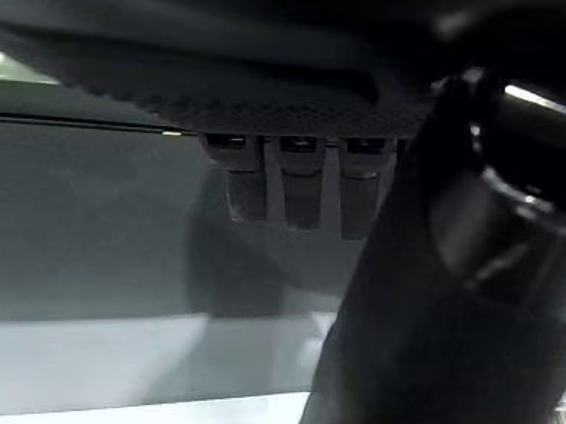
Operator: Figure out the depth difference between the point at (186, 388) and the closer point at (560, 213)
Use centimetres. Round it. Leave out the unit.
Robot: 36
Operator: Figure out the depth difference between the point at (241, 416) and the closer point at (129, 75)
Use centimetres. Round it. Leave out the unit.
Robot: 33
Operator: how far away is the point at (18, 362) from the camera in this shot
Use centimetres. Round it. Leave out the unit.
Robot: 40
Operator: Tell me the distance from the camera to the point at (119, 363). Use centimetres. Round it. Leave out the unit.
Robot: 41
